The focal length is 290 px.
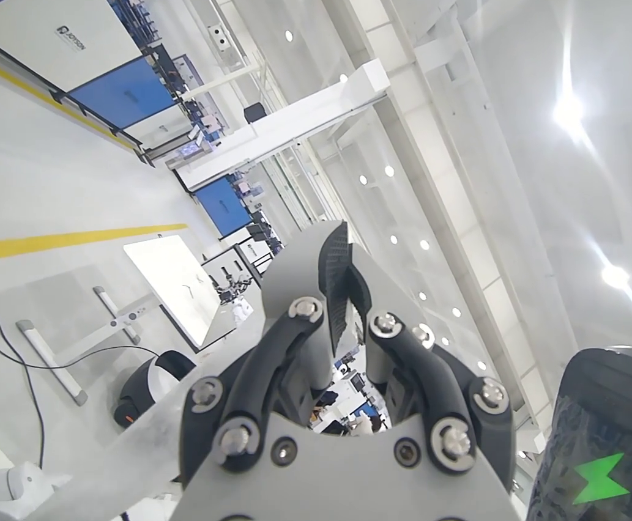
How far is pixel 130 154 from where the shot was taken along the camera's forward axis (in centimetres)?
479.7

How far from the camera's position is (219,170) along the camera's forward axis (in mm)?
7375

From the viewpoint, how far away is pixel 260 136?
7.478 metres

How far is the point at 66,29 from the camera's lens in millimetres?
2407

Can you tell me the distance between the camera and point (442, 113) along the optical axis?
7.565 metres

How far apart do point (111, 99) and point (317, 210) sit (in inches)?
299.11

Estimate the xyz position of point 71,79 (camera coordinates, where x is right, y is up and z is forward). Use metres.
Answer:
(-2.544, 1.860, 3.009)

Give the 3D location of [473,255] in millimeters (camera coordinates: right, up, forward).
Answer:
(4478, 118, 7895)

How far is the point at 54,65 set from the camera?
271.4 cm

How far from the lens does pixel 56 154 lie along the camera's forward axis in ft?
8.713

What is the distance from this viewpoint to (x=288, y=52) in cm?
854.1

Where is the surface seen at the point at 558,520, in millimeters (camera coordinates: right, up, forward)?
(212, -234, 224)

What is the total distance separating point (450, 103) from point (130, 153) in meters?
7.715

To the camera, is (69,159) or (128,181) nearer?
(69,159)

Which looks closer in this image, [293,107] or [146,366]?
[146,366]

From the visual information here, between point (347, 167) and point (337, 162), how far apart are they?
417 millimetres

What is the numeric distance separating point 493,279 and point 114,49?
29.846ft

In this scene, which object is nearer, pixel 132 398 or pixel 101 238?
pixel 132 398

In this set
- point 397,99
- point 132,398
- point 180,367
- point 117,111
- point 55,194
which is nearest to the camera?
point 132,398

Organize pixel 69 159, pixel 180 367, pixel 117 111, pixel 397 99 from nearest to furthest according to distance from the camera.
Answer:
1. pixel 180 367
2. pixel 69 159
3. pixel 117 111
4. pixel 397 99

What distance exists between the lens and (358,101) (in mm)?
7680

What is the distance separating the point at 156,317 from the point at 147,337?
0.385 m

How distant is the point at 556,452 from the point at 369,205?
430.98 inches
